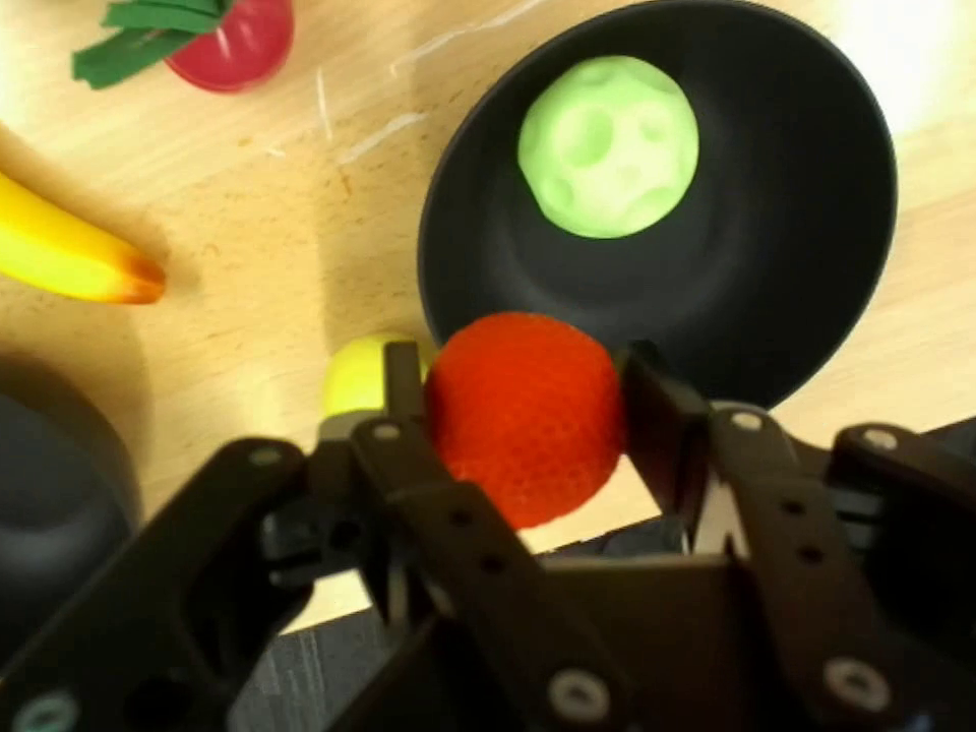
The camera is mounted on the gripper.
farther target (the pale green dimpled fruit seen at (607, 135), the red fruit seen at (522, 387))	The pale green dimpled fruit.
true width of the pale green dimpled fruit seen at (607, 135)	61 mm.
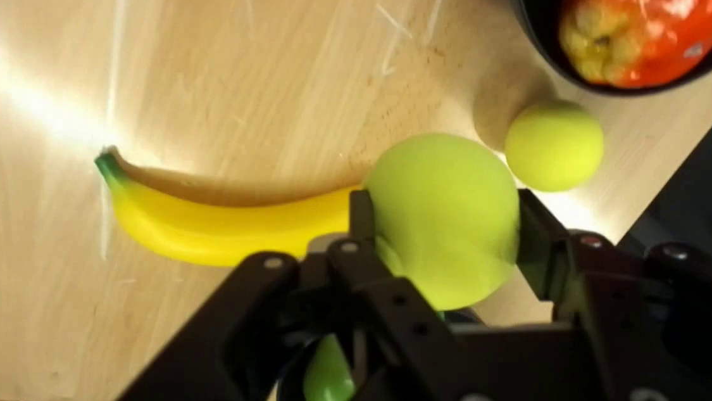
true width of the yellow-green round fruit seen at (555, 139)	57 mm.
